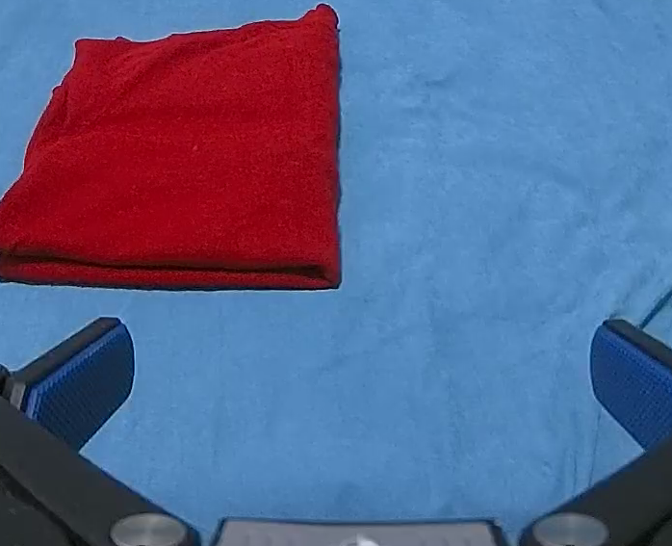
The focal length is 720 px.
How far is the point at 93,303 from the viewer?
441mm

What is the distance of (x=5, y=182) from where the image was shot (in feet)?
1.67

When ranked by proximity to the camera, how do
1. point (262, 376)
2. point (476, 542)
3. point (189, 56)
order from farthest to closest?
1. point (189, 56)
2. point (262, 376)
3. point (476, 542)

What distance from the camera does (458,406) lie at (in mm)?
394

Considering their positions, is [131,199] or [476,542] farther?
[131,199]

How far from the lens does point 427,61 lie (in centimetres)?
60.9

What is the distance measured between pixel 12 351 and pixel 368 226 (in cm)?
24.7

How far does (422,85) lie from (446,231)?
169mm

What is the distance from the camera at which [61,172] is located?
48.7 cm

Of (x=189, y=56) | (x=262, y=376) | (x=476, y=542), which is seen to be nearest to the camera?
(x=476, y=542)

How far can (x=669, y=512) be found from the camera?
6.4cm

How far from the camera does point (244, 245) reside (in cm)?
44.8

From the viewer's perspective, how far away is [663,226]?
471 mm

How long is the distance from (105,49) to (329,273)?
0.32m

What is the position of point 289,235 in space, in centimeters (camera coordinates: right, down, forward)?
(-3.0, -2.4, 45.4)

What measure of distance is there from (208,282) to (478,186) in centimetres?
20.2

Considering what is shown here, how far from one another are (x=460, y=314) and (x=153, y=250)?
19.5cm

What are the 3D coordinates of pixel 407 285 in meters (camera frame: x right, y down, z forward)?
(0.045, 0.008, 0.451)

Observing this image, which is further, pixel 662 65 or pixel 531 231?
pixel 662 65

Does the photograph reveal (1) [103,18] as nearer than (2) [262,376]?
No

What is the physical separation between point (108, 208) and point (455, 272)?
0.23m

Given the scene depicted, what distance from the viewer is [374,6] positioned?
2.203 feet

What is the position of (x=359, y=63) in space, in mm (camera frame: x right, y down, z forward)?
(20, -182, 605)
